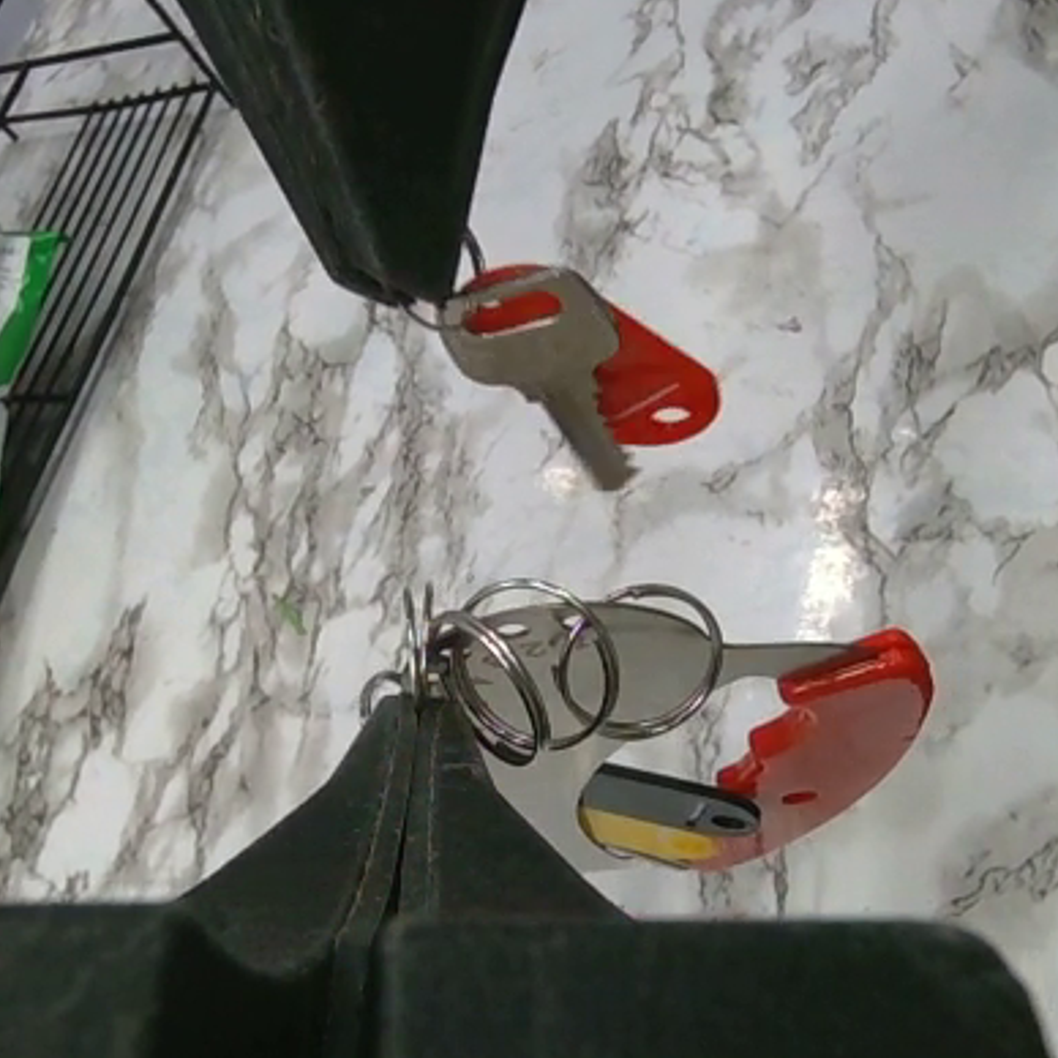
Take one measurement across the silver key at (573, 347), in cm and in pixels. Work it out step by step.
Actual span ≈ 1.7 cm
Opposite edges: (531, 398), (607, 308)
Span in the image = √((607 − 531)² + (398 − 308)²) = 118 px
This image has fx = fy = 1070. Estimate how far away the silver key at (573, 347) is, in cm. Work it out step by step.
Distance = focal length × actual span / span in the image = 1070 × 1.7 / 118 = 15.4 cm
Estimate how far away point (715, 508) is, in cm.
38.7
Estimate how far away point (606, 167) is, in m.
0.479
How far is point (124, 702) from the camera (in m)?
0.466
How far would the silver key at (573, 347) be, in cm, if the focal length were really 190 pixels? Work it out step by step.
Distance = focal length × actual span / span in the image = 190 × 1.7 / 118 = 2.7 cm
